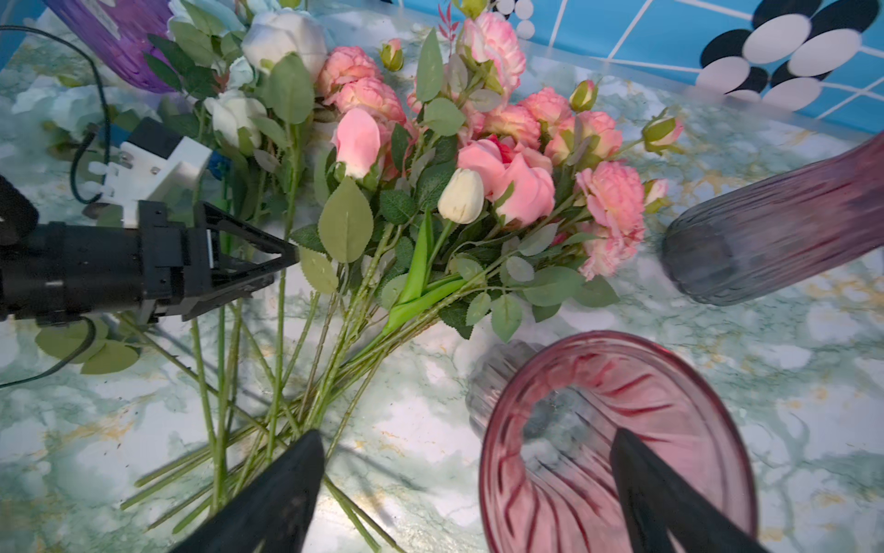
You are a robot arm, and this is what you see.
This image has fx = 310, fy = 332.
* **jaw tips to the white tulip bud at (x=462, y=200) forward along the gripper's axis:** 19.7 centimeters
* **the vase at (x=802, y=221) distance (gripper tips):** 29.4 centimeters
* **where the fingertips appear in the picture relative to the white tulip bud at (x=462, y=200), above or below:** below
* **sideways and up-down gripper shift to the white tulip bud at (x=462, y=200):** right: 0.0 centimeters, up: 2.0 centimeters
